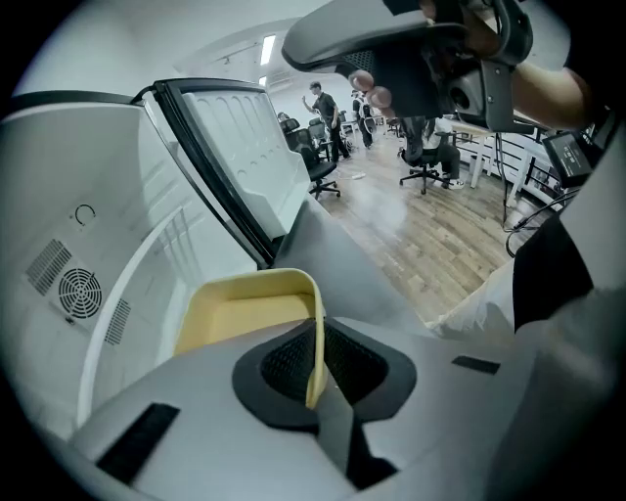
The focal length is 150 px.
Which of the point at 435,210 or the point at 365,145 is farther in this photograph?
the point at 365,145

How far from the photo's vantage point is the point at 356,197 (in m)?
2.019

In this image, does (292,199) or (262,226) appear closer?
(262,226)

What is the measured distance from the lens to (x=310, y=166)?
6.819ft

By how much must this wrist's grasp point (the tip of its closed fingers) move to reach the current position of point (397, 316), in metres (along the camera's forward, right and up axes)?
(0.125, 0.144, -0.070)

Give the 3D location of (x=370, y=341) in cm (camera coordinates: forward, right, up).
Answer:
(6.9, 3.0, -5.0)

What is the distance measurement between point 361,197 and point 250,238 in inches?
77.46

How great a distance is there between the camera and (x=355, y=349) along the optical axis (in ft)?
0.227

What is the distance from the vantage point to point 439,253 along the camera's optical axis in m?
1.047

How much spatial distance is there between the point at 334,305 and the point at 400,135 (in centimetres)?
365.4

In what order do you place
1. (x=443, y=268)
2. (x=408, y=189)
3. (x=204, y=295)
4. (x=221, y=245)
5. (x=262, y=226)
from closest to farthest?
(x=204, y=295)
(x=221, y=245)
(x=262, y=226)
(x=443, y=268)
(x=408, y=189)

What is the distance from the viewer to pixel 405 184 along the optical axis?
189.3cm

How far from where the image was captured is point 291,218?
42.6 centimetres

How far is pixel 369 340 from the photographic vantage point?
2.80 inches

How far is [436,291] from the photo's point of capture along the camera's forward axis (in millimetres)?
873

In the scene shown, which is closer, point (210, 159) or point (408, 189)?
point (210, 159)

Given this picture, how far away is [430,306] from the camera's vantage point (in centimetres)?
82.4

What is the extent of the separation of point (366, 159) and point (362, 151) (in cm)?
96.9

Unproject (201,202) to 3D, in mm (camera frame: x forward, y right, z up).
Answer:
(242, -223, 93)

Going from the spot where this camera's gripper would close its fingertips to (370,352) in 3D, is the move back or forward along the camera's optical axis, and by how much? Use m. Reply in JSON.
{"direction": "back", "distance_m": 0.049}

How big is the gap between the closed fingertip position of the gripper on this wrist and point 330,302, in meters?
0.201

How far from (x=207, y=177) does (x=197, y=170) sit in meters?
0.025

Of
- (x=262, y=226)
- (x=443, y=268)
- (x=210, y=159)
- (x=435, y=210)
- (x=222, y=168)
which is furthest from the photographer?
(x=435, y=210)

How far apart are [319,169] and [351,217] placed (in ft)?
2.656

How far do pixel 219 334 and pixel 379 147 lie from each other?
498.1cm

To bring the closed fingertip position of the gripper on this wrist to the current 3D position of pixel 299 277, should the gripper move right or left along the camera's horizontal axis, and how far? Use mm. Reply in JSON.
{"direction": "left", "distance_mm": 23}

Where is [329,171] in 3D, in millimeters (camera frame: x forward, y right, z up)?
(1836, 196, 1035)
